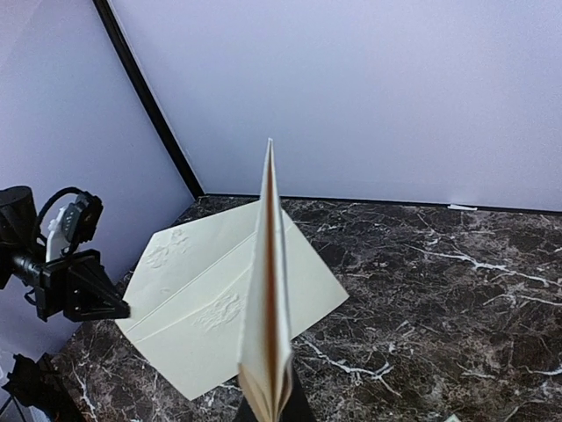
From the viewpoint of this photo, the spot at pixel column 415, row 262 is 483 millimeters away.
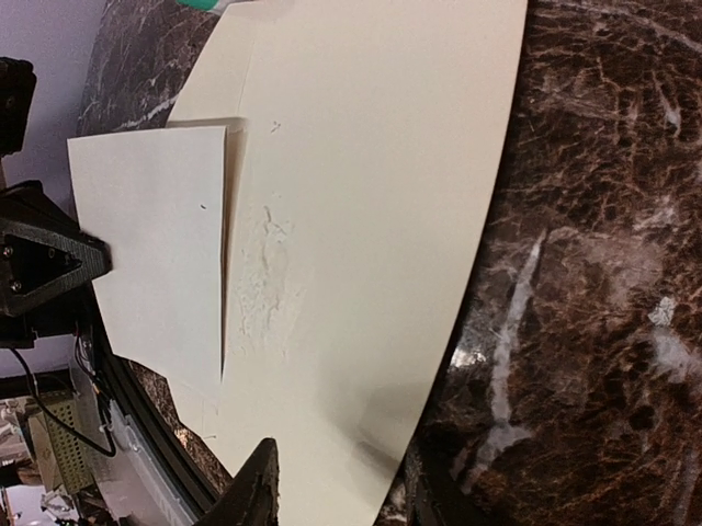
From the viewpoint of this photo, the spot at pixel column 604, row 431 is 62 millimeters away.
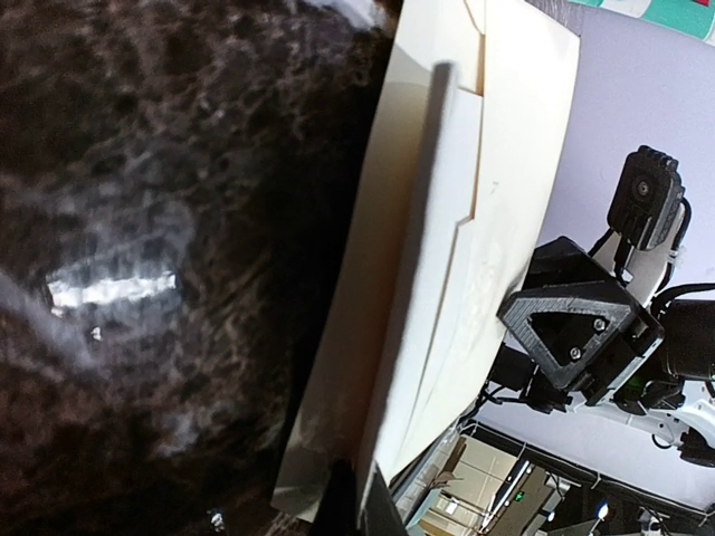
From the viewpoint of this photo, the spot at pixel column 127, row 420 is 38 millimeters away.
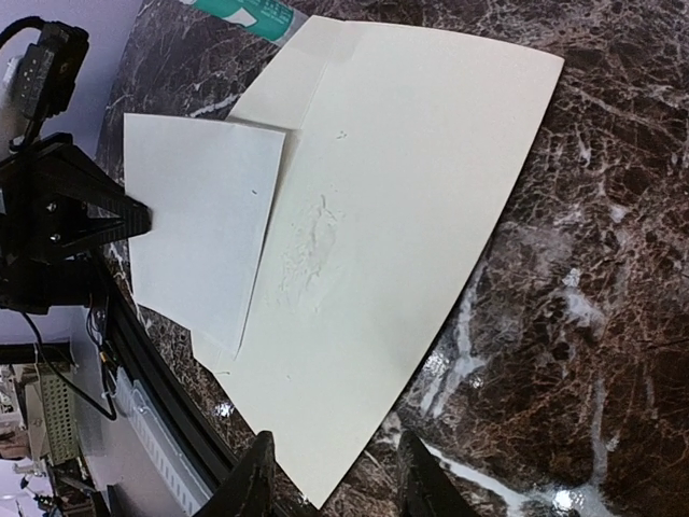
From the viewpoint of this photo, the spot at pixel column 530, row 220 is 106 millimeters away.
